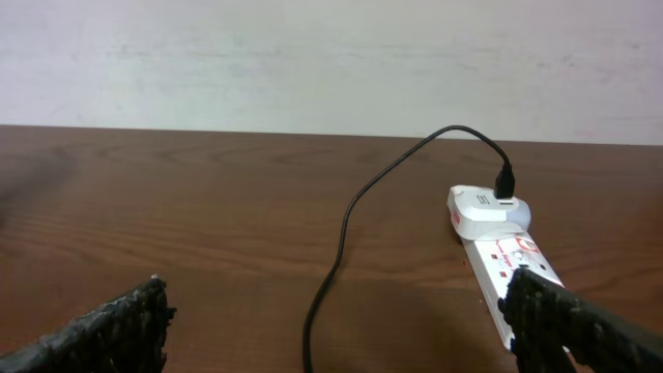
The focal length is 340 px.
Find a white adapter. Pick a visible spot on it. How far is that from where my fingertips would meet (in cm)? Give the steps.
Where the fingertips would meet: pixel (327, 308), depth ~ 9.5 cm
White adapter: pixel (491, 219), depth ~ 31.6 cm
Ahead = object depth - fingertip depth = 31.6 - 9.5 = 22.1 cm
Right of the fingertips ~ 15.4 cm
Down from the fingertips ~ -0.3 cm
Straight-line distance = sqrt(ahead**2 + right**2 + down**2) = sqrt(22.1**2 + 15.4**2 + (-0.3)**2) = 26.9 cm
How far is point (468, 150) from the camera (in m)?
0.54
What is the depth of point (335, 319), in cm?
28.0
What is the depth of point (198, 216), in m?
0.41
